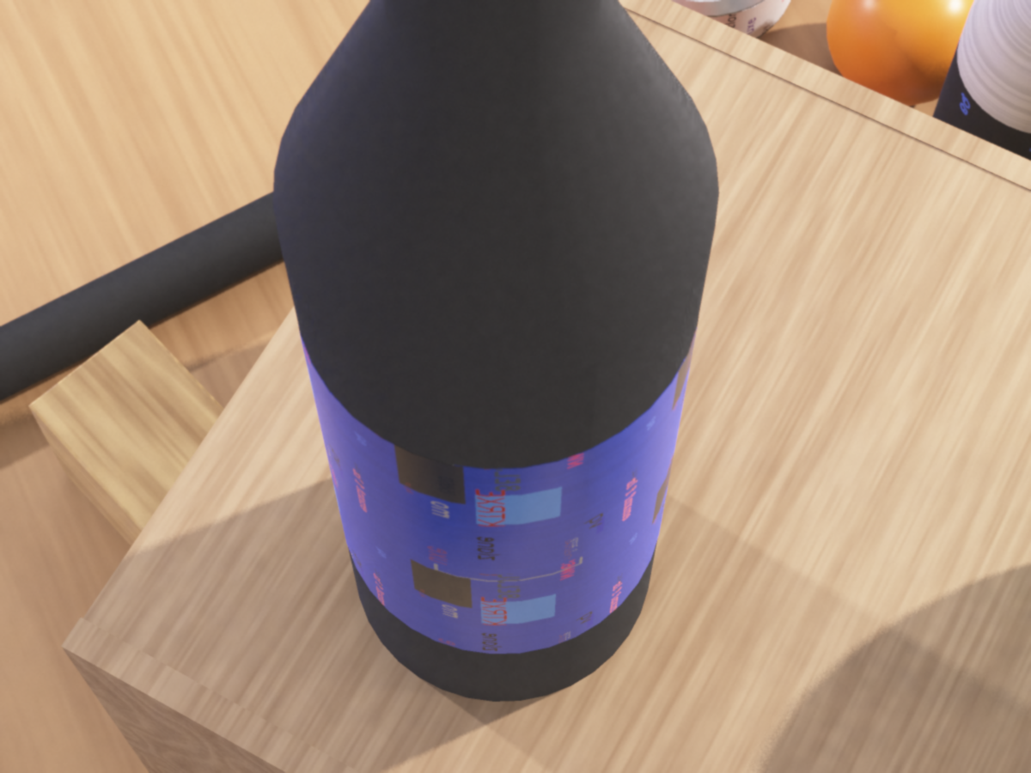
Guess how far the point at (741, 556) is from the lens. 50.2 cm
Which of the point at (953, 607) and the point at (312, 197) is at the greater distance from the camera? the point at (953, 607)
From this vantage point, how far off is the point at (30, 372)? 72.6 cm
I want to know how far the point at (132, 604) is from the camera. 49.7 cm
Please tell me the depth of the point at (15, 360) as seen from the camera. 72.2 cm
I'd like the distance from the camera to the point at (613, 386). 33.2 cm
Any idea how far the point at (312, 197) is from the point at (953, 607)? 24.7 cm
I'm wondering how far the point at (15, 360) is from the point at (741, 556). 33.1 cm
